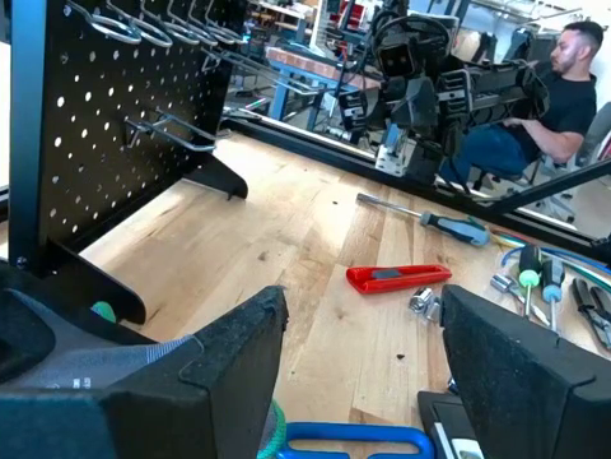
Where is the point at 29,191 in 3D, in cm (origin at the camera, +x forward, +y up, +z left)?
(24.1, 2.1, 15.6)

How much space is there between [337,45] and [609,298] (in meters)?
2.302

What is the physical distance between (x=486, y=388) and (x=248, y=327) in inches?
1.91

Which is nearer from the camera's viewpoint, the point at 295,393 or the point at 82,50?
the point at 82,50

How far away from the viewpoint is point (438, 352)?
13.93 inches

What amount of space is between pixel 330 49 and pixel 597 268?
6.962 ft

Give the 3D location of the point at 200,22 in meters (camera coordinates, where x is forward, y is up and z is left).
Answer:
(0.381, 0.189, 0.095)

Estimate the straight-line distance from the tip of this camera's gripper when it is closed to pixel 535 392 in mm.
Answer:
49

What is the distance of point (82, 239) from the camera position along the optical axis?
1.020ft

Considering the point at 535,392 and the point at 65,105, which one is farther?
the point at 65,105

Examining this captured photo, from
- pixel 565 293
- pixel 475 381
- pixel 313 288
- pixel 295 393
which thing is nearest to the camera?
pixel 475 381

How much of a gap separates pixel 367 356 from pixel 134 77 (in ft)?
0.910

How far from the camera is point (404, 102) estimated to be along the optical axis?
0.501 m

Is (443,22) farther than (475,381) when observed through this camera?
Yes

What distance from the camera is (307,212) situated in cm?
53.7

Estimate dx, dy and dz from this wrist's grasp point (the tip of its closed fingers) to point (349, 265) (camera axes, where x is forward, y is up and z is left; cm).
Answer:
(33.6, -1.9, -3.1)

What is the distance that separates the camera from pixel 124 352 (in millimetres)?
231

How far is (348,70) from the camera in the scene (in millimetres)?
1845

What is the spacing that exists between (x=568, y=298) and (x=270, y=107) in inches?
77.88

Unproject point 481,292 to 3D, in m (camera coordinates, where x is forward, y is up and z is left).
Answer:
(0.471, -0.074, -0.207)

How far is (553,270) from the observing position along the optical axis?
1.752ft

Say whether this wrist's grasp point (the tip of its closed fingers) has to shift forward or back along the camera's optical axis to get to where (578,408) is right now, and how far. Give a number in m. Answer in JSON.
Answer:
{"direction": "back", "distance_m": 0.054}

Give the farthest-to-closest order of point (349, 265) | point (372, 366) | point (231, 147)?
point (231, 147) > point (349, 265) > point (372, 366)

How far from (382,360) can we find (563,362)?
0.278 metres

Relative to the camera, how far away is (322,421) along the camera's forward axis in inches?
10.32

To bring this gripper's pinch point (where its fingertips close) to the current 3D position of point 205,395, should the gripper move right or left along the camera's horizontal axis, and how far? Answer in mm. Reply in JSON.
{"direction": "left", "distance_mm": 30}

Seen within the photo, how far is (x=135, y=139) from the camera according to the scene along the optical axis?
35.2 centimetres
